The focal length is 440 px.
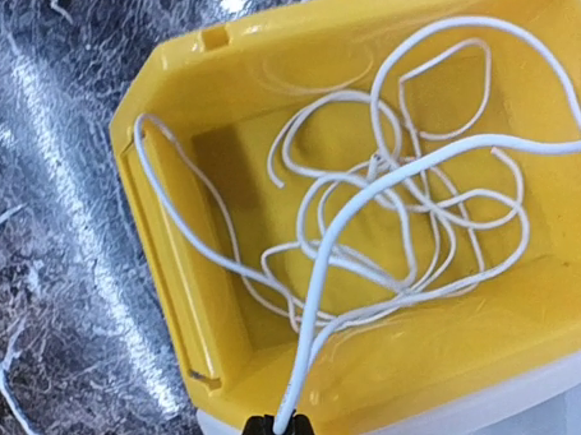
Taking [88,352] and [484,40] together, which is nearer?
[484,40]

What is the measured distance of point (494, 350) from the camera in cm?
12.1

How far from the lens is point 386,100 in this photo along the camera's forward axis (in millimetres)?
182

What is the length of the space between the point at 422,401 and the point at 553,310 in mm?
56

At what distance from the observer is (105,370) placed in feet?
0.640

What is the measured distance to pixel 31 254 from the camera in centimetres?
19.4

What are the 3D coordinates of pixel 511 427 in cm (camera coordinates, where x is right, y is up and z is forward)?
(11.4, -10.8, 18.9)

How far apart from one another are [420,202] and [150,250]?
114 millimetres

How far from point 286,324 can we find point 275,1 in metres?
0.147

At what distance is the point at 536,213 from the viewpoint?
0.590ft

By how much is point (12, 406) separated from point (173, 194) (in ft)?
0.561

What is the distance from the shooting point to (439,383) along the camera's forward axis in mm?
116

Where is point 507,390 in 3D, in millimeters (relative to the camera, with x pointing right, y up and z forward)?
(63, -50, 110)

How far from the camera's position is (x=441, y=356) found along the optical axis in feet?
0.420

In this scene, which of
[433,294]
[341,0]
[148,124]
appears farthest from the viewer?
[433,294]

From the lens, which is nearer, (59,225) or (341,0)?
(341,0)

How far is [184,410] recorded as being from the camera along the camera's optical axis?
194 mm

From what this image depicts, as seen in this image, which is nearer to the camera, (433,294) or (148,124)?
(148,124)

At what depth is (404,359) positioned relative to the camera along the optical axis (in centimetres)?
13.6

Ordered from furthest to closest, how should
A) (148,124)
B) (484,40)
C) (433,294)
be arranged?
(433,294) > (484,40) > (148,124)

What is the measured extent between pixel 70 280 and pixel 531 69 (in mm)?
227

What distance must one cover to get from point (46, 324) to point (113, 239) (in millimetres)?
61

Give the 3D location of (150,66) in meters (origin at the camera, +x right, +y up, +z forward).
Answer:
(-0.040, 0.043, 0.115)
